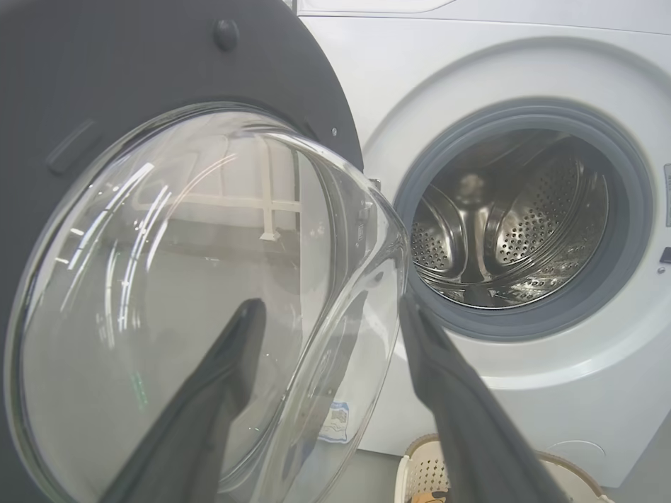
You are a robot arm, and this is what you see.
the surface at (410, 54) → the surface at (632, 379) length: 21.9 in
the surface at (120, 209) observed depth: 6.2 in
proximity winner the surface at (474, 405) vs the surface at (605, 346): The surface at (474, 405)
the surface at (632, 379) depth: 19.4 in
